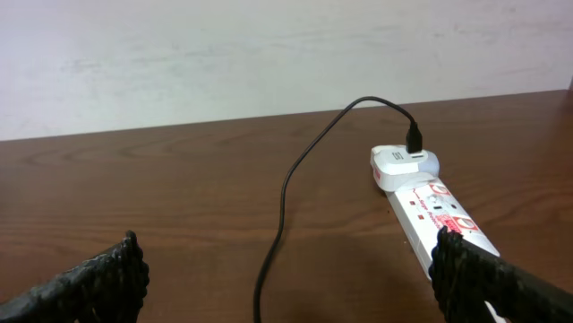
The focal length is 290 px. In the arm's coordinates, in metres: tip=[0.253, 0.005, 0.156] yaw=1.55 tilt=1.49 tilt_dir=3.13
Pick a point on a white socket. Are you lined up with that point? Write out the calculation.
White socket: at (430, 205)
Where the gripper would land, going straight down: below the image
Error right in the image ≈ 0.140 m
Error up in the image ≈ 0.182 m
Image right, in the arm's axes = (cos(yaw), sin(yaw)) = (cos(1.55), sin(1.55)) = (0.021, 1.000)
Image up, in the arm's axes = (-sin(yaw), cos(yaw)) = (-1.000, 0.021)
Move = error right * image right + error up * image up = 0.140 * (0.021, 1.000) + 0.182 * (-1.000, 0.021) = (-0.179, 0.144) m
Goal = tip + move = (0.253, 0.005) + (-0.179, 0.144) = (0.074, 0.149) m
Length of the move = sqrt((-0.179)^2 + 0.144^2) = 0.230 m
Lined up (within 0.02 m)? 0.230 >= 0.02, so no
